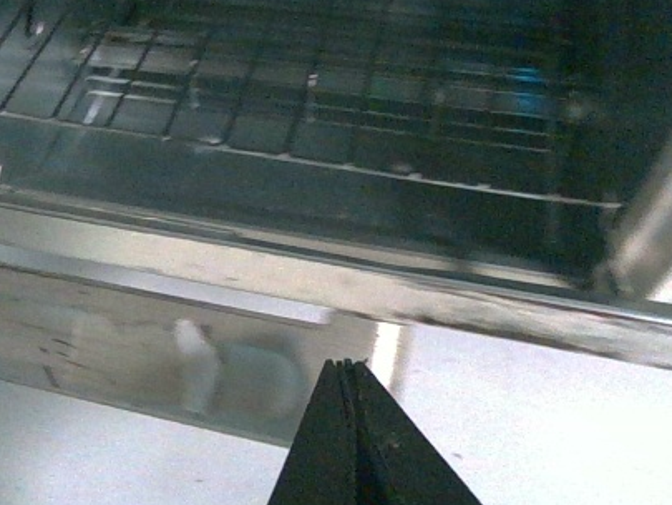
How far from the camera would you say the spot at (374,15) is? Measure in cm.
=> 34.8cm
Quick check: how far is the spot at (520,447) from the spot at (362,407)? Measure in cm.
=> 21.0cm
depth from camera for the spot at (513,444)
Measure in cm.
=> 27.8cm
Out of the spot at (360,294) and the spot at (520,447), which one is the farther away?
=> the spot at (520,447)
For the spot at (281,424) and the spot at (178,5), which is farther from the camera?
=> the spot at (178,5)
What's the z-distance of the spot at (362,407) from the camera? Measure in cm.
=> 8.8cm
